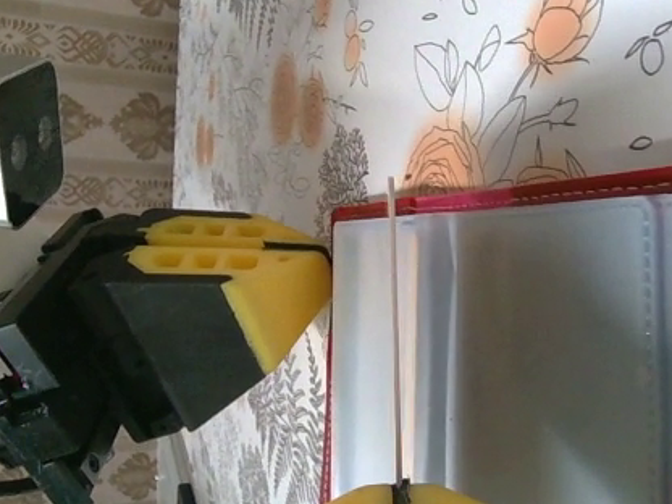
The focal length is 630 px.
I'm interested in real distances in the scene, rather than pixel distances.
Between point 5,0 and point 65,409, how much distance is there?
54.1 cm

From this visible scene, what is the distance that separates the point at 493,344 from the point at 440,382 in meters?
0.021

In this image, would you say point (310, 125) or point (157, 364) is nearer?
point (157, 364)

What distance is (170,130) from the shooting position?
2.223 ft

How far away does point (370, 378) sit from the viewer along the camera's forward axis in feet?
0.546

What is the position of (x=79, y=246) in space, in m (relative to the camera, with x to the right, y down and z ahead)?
(-0.084, -0.002, 0.215)

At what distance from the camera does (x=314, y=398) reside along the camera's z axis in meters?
0.247

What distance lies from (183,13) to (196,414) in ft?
1.473

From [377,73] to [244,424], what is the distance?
232 mm

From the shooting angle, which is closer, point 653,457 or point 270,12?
point 653,457

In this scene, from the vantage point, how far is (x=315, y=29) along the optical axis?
24.5 cm

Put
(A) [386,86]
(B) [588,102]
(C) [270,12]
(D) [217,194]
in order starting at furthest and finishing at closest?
(D) [217,194]
(C) [270,12]
(A) [386,86]
(B) [588,102]

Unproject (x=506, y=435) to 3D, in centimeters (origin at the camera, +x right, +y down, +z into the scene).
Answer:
(3.2, 3.5, 11.6)

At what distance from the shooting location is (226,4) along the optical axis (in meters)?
0.400

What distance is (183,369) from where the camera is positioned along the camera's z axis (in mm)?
202

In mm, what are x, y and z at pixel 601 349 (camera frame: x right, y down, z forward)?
(42, 15, 95)

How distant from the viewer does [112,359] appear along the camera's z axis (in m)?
0.206

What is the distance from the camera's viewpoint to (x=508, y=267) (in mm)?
118

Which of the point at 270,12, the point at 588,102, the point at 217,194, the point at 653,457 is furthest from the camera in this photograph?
the point at 217,194

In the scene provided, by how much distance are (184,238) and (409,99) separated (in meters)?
0.092

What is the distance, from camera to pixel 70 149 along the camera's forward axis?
25.63 inches

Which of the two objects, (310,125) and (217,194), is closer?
(310,125)

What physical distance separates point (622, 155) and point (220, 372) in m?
0.142
